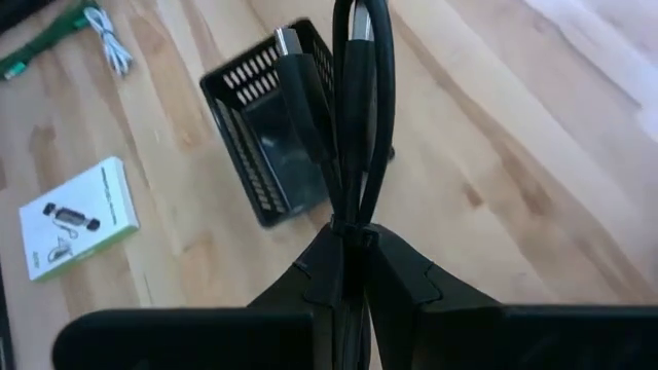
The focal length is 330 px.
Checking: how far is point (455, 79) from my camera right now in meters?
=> The picture puts point (455, 79) at a depth of 0.301 m.
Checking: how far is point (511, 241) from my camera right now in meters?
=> The picture puts point (511, 241) at a depth of 0.256 m.
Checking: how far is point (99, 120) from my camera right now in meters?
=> The picture puts point (99, 120) at a depth of 0.380 m.
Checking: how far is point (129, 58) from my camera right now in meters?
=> The picture puts point (129, 58) at a depth of 0.389 m.
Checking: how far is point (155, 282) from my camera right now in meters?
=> The picture puts point (155, 282) at a depth of 0.311 m.
